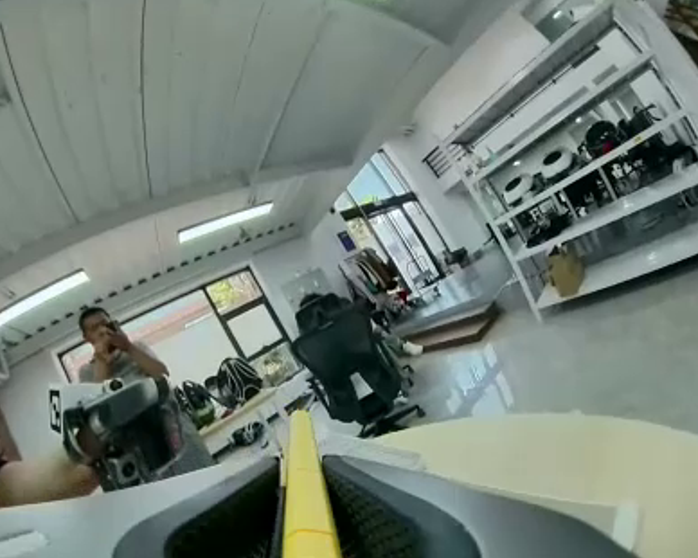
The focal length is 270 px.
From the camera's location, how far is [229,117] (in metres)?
2.046

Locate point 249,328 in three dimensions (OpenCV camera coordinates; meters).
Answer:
(-1.713, 0.832, 4.373)

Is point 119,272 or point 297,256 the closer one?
point 119,272

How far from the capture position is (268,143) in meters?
2.634

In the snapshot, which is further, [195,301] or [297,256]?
[297,256]

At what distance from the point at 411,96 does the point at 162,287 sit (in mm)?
4242

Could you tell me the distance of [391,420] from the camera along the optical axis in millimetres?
2022

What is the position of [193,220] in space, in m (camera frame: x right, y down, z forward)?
(-1.894, -0.788, 3.022)

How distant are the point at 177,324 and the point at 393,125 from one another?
4273 millimetres

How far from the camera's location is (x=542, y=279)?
8.752 ft

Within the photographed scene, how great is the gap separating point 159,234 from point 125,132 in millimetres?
1584

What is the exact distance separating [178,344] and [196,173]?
2.741m

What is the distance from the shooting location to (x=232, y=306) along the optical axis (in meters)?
4.350

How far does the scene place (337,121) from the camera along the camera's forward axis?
9.819 feet

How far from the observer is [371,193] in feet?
21.148

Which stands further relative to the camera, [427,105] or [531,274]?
[427,105]

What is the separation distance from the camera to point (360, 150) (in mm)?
3719
